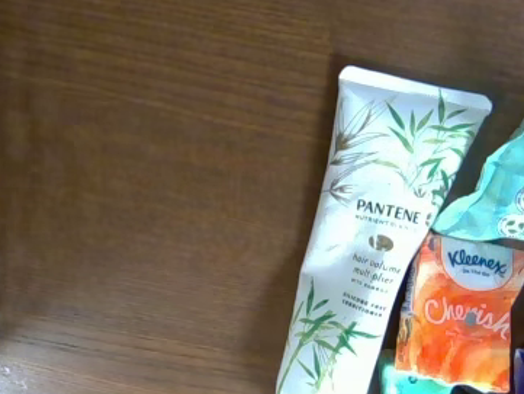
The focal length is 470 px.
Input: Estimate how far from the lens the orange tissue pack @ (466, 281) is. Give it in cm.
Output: 23.9 cm
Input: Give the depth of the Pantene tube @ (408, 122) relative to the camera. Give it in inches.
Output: 9.2 in
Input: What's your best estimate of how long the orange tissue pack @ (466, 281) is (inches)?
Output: 2.8 in
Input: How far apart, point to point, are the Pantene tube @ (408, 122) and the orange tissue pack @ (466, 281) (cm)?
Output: 8.6 cm
